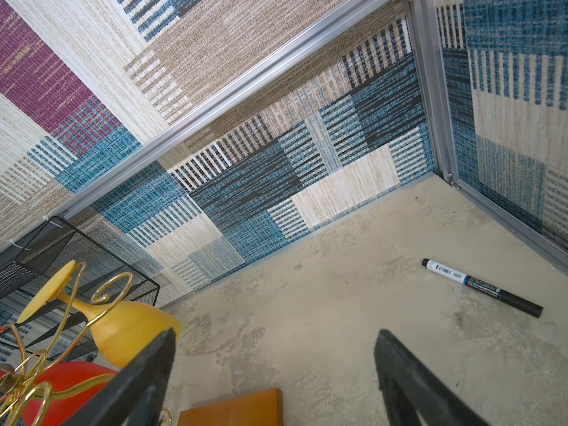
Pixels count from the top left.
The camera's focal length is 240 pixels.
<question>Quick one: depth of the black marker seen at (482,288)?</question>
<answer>Depth: 362 millimeters.</answer>
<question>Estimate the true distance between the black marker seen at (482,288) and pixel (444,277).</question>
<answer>Looks like 53 millimeters.</answer>
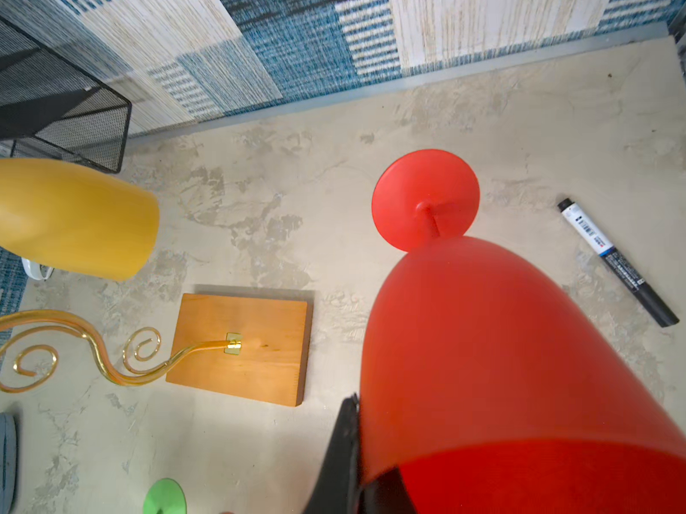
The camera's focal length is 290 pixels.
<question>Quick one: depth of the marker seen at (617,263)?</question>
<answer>Depth: 279 millimeters.</answer>
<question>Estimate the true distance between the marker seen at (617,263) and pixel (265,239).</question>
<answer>Looks like 435 millimeters.</answer>
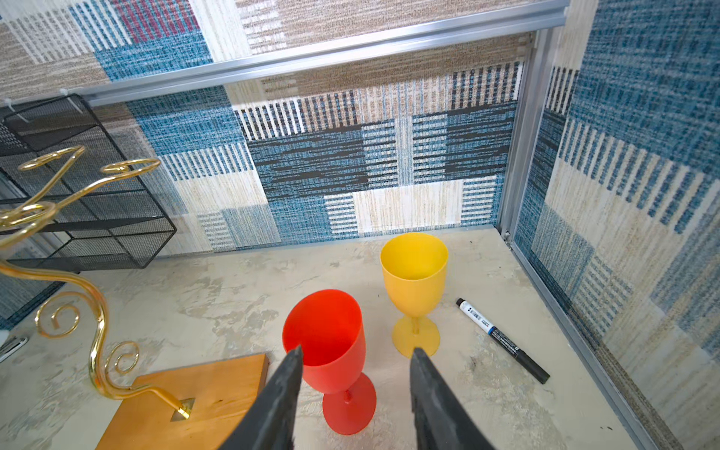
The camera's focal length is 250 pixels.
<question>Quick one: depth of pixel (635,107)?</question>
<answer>Depth: 291 millimeters.</answer>
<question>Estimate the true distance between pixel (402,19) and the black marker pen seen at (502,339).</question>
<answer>Looks like 496 millimeters.</answer>
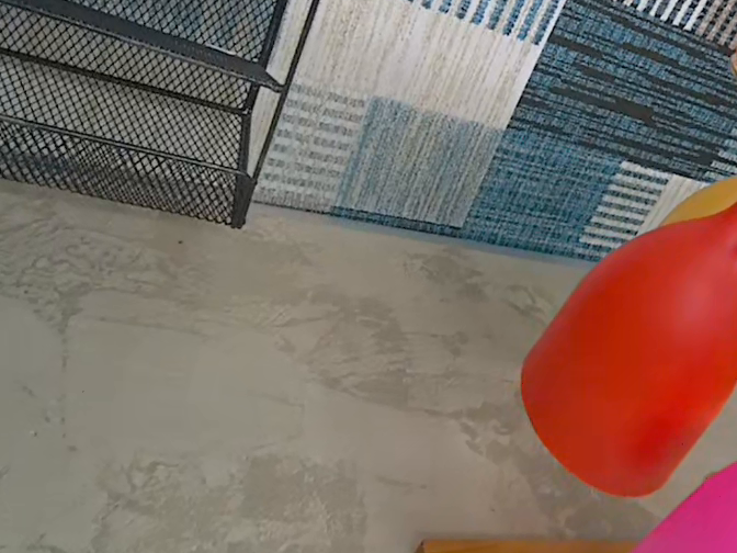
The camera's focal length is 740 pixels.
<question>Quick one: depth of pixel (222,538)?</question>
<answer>Depth: 453 millimeters.</answer>
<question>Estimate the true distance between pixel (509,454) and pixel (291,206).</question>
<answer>Looks like 290 millimeters.</answer>
